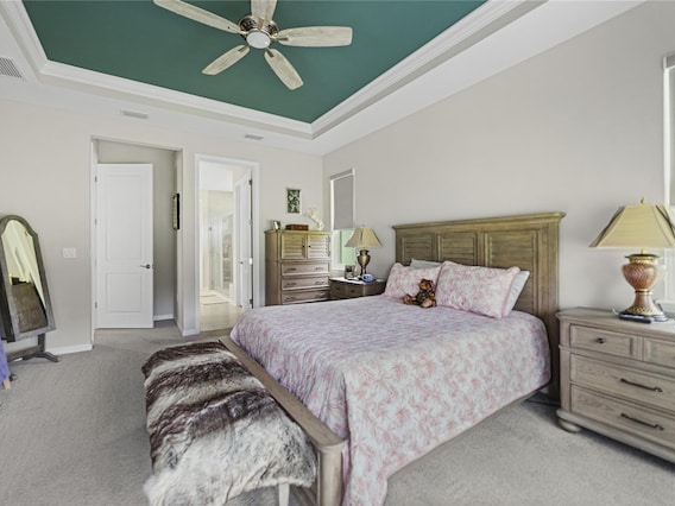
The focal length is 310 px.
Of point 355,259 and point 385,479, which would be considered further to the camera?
point 355,259

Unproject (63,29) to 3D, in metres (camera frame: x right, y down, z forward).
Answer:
(-2.31, -1.89, 2.48)

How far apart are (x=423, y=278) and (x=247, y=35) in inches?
99.9

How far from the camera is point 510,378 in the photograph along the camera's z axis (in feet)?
7.02

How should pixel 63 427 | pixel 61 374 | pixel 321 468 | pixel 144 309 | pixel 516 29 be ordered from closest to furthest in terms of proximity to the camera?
pixel 321 468
pixel 63 427
pixel 516 29
pixel 61 374
pixel 144 309

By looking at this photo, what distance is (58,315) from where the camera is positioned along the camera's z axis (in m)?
3.49

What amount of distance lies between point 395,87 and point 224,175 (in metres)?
4.74

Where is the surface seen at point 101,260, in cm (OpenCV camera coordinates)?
(-365, 12, 458)

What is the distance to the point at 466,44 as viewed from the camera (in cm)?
263

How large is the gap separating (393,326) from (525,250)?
4.87 ft

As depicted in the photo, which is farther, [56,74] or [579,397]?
[56,74]

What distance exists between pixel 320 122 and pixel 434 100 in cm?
164

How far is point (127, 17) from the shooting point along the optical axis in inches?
94.7

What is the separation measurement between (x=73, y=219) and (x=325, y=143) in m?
3.52

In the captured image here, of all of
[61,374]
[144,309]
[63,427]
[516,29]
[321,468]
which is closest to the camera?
[321,468]

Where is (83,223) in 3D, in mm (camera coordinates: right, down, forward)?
(-3117, -360, 3623)

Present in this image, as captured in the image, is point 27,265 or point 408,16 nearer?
point 408,16

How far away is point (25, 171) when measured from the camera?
3274 mm

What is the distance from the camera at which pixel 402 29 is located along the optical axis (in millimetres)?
2662

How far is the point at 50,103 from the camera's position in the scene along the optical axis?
3.32m

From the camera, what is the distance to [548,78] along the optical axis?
8.87ft

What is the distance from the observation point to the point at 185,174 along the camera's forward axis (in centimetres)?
425

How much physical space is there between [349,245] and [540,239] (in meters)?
2.16
